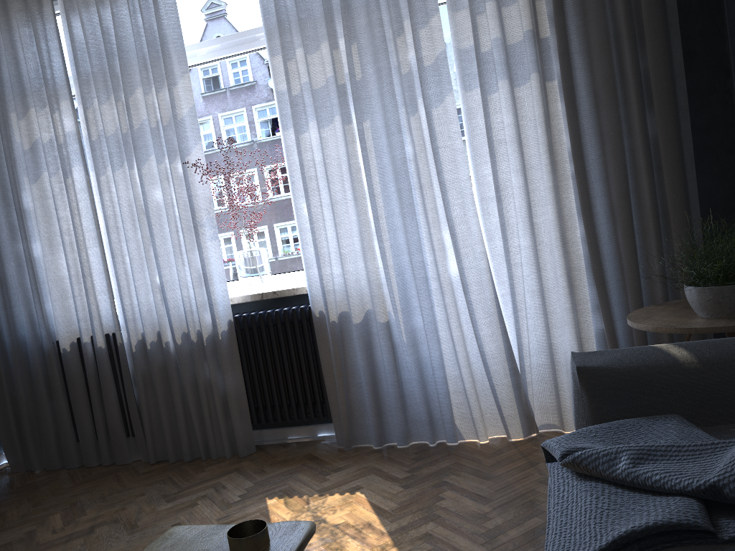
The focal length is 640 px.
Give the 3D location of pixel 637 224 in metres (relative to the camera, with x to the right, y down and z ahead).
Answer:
(1.19, -0.27, 2.79)

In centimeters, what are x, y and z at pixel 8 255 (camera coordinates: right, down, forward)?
(-204, -17, 362)

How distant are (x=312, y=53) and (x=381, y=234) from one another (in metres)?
0.91

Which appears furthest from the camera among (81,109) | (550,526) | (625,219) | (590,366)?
(81,109)

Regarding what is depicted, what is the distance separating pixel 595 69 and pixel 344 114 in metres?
1.13

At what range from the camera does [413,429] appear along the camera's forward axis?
3136 millimetres

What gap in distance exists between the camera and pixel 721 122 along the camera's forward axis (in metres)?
2.83

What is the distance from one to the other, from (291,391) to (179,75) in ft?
5.59

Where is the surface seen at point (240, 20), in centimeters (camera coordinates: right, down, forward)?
(-70, -147, 352)

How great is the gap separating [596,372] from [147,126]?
257 cm

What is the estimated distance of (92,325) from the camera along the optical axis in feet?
11.4

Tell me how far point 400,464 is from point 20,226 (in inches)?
96.7

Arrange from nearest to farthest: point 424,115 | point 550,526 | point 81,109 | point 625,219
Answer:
point 550,526 < point 625,219 < point 424,115 < point 81,109

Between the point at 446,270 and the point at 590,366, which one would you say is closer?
the point at 590,366

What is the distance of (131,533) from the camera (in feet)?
8.57

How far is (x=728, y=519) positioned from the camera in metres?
1.16

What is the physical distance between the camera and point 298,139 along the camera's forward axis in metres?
3.06

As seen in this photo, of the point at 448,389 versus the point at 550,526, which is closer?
the point at 550,526

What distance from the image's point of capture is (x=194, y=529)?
1235mm

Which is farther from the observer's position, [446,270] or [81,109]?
[81,109]

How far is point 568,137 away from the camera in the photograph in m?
2.83

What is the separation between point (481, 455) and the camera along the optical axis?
2.83 m

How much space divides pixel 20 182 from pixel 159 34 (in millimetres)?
1189
